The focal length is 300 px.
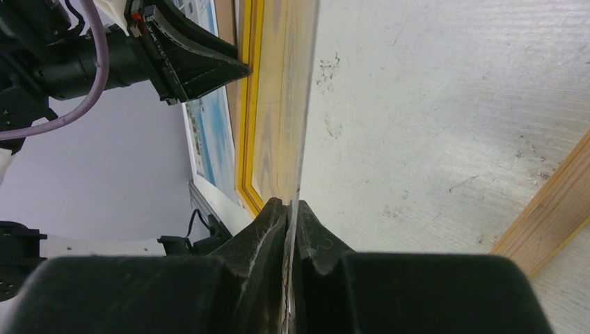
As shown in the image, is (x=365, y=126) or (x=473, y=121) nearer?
(x=473, y=121)

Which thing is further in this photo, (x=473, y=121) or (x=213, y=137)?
(x=213, y=137)

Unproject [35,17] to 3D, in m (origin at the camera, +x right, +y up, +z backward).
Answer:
(-0.224, 0.130, -0.260)

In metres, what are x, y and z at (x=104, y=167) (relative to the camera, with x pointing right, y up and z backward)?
(-0.471, -0.002, -0.751)

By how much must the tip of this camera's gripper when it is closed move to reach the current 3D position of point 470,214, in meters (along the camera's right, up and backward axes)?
(0.107, -0.010, -0.026)

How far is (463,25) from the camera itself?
0.156m

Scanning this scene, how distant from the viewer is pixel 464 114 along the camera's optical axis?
166 mm

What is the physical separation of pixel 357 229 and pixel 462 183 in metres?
0.111

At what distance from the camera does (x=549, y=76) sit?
0.131 meters

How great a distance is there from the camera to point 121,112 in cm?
73.1

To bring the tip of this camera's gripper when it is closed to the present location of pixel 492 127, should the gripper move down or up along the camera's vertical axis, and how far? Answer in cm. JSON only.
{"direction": "up", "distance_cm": 3.8}

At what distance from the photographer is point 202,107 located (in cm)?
59.6

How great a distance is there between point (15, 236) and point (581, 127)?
1.991ft

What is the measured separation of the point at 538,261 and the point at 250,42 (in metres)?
0.323

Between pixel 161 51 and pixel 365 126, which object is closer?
pixel 365 126

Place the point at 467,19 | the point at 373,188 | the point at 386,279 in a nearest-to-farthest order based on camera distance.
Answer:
1. the point at 386,279
2. the point at 467,19
3. the point at 373,188

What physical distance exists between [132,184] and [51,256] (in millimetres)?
378

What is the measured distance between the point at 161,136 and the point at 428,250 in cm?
75.3

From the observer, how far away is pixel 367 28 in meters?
0.210

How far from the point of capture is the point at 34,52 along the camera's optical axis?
0.899 feet

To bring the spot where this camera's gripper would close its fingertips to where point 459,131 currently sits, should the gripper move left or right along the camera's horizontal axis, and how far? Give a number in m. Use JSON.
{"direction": "right", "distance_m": 0.098}

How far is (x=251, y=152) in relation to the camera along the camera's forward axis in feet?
1.433

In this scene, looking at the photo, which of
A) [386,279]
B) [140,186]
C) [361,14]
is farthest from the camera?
[140,186]

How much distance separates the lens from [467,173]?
6.77 inches

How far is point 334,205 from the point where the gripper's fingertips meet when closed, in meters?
0.150

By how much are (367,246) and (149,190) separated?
0.732m

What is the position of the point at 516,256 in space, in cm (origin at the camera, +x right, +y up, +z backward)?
(11.6, -4.7, -15.5)
